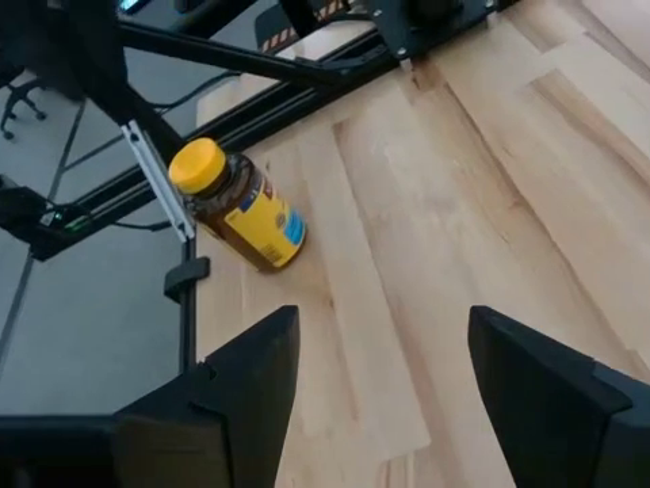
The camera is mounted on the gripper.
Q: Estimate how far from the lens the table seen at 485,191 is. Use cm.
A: 38.0 centimetres
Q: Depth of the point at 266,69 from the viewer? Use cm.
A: 51.1 centimetres
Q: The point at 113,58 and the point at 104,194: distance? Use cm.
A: 23.3 centimetres
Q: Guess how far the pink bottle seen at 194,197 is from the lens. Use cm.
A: not visible
